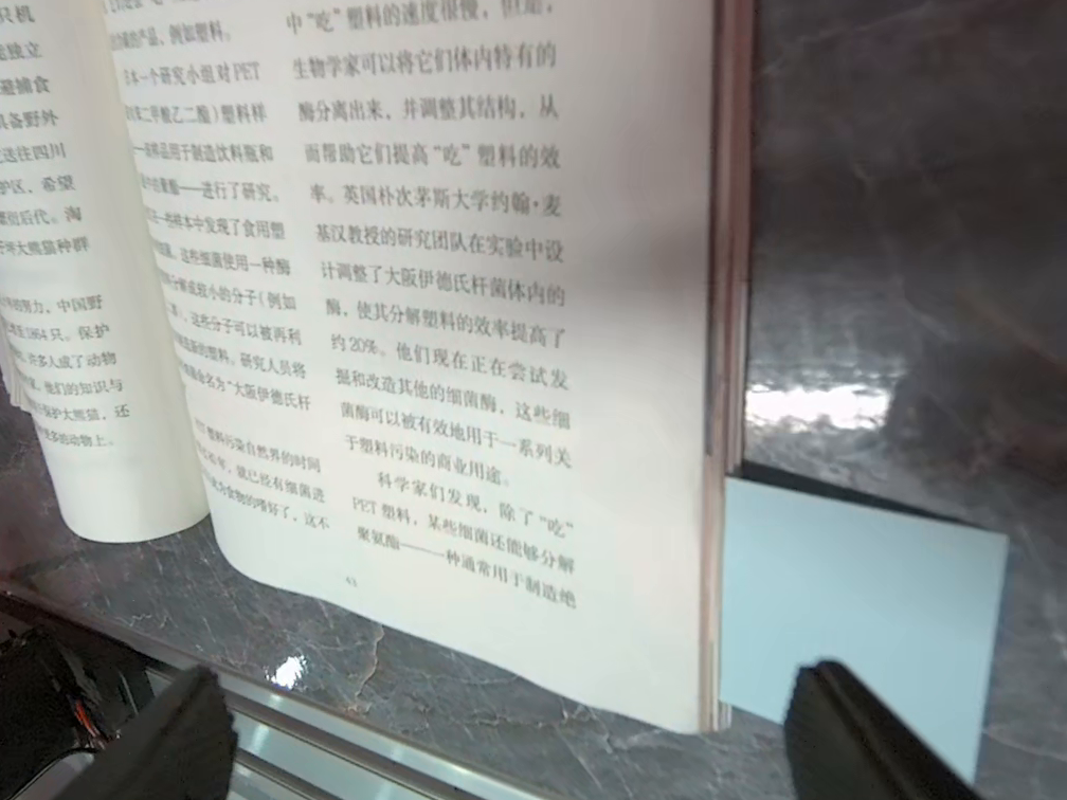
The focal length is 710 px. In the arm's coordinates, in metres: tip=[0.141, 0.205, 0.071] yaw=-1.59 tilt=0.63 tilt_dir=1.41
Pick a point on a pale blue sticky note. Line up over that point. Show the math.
Pale blue sticky note: pixel (864, 585)
Going straight down, the gripper lands at: (688, 479)
Error right in the picture ≈ 0.033 m
Error up in the picture ≈ -0.011 m
Picture right, in the arm's axes = (cos(yaw), sin(yaw)) = (cos(-1.59), sin(-1.59)) = (-0.019, -1.000)
Picture up, in the arm's axes = (-sin(yaw), cos(yaw)) = (1.000, -0.019)
Move = error right * picture right + error up * picture up = 0.033 * (-0.019, -1.000) + (-0.011) * (1.000, -0.019) = (-0.012, -0.033) m
Goal = tip + move = (0.141, 0.205) + (-0.012, -0.033) = (0.129, 0.172) m
Length of the move = sqrt((-0.012)^2 + (-0.033)^2) = 0.035 m
Lined up before moving (within 0.02 m)? 0.035 >= 0.02, so no
